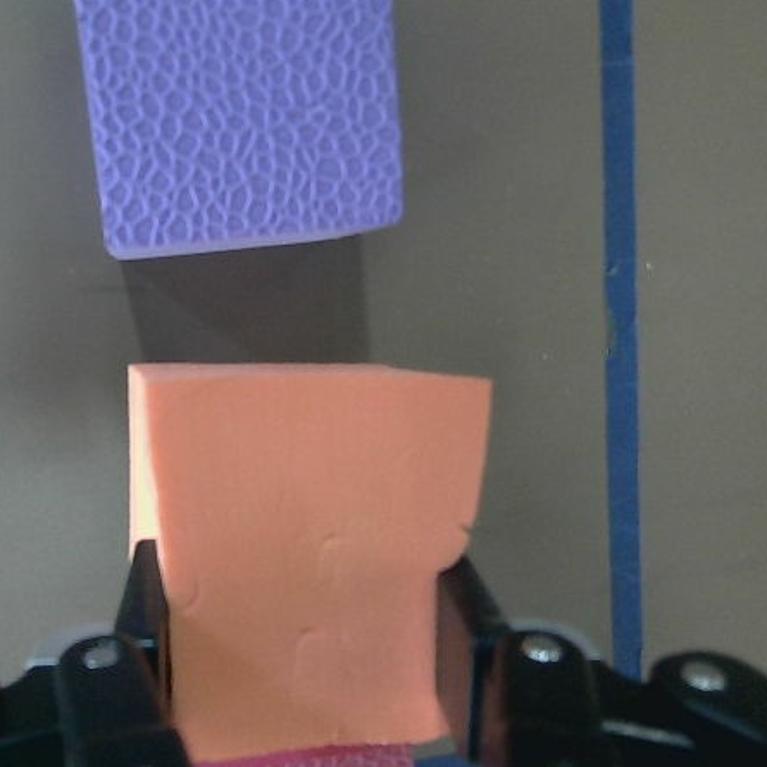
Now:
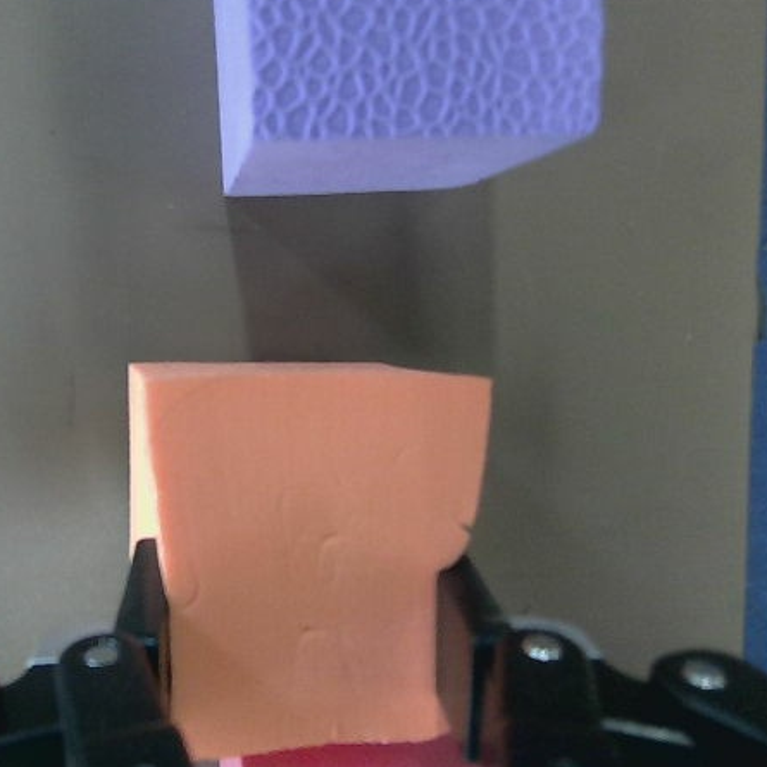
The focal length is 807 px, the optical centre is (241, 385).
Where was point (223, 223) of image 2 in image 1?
[118, 282]
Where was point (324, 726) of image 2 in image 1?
moved
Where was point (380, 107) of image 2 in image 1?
[213, 215]
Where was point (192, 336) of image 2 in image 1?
[99, 385]
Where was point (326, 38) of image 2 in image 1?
[163, 161]
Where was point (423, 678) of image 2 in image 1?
moved
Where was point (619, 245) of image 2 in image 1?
[478, 280]
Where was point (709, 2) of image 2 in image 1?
[546, 59]
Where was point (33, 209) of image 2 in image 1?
out of view
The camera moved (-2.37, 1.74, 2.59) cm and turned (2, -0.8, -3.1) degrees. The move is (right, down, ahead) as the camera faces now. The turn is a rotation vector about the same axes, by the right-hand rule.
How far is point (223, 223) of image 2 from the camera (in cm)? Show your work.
In image 1: (118, 282)
Lens distortion: small
With the camera's turn undone = (118, 282) rotated by (-2, 0.8, 3.1) degrees = (135, 305)
Parallax in x = 135 - 223 = -88 px
Pixels from centre = 135 - 241 = -106 px
Depth = (focal length × move right - pixels from centre × move ahead) / parallax = (807 × (-2.37) - (-106) × 2.59) / (-88) = (-1912.59 - (-274.54)) / (-88) = -1638.05 / (-88) = 18.6 cm
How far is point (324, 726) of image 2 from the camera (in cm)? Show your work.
In image 1: it moved, so can't triangulate
Estimated depth ≈ 13.8 cm
